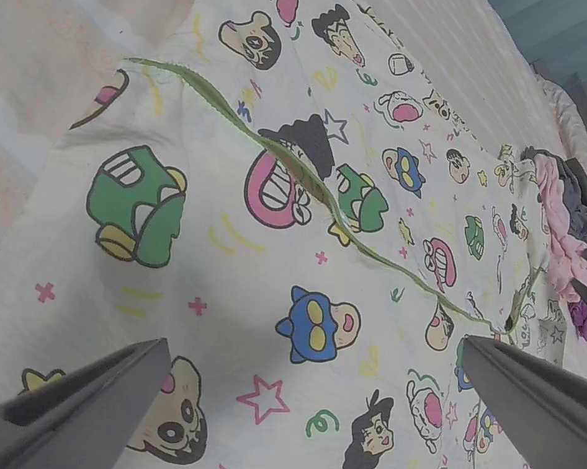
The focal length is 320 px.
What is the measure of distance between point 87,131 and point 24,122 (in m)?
0.033

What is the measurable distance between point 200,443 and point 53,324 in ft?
0.247

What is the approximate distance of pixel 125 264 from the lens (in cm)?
11.6

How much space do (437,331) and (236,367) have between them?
16.8cm

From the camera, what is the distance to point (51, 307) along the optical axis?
3.89 inches

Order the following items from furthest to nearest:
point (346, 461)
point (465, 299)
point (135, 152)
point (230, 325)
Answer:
point (465, 299) > point (346, 461) > point (230, 325) > point (135, 152)

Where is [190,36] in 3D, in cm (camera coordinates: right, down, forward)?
(-5.9, -10.7, 15.2)

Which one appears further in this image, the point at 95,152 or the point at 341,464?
the point at 341,464

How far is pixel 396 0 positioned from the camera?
1.113ft

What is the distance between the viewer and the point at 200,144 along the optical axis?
0.143 meters

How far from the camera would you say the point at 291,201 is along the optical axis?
0.170 meters

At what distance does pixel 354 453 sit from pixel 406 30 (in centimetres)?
42.4

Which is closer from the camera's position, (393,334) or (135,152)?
(135,152)

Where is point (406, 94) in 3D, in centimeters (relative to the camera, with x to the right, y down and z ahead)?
(11.0, -13.4, 28.1)

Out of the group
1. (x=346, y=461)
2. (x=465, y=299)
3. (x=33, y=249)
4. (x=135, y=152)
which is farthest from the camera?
(x=465, y=299)

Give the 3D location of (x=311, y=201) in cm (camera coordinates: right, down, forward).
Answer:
(1.0, -1.9, 18.0)

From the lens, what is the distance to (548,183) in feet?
1.563

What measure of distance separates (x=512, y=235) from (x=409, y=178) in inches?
9.10

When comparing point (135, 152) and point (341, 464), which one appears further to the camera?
point (341, 464)

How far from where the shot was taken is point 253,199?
15.7cm

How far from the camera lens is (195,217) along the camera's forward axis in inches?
5.53

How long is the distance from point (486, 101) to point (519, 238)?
24.2 centimetres

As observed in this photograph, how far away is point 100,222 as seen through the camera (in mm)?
113
